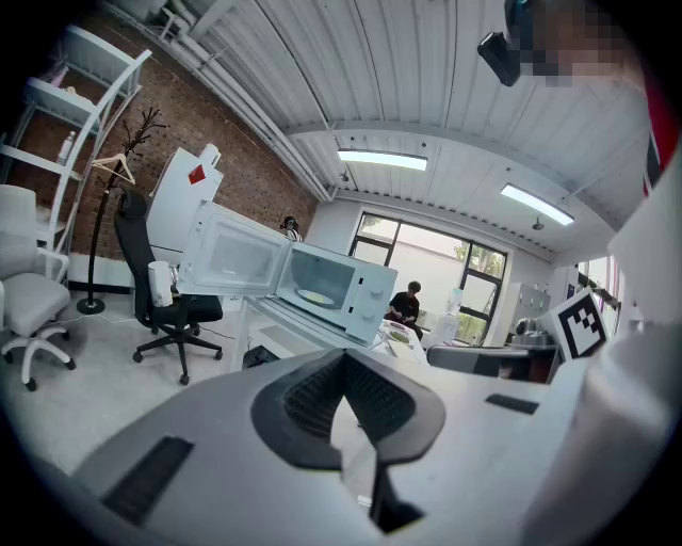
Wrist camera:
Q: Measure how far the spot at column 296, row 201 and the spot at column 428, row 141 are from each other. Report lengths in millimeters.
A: Approximately 2444 mm.
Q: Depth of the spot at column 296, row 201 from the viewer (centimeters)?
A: Approximately 295.2 cm.
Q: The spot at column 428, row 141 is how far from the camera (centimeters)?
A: Approximately 135.3 cm.
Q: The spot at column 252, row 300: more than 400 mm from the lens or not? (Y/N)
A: Y.
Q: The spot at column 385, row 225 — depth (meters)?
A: Approximately 3.331 m.
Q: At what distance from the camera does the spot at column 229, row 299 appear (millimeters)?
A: Approximately 1678 mm.
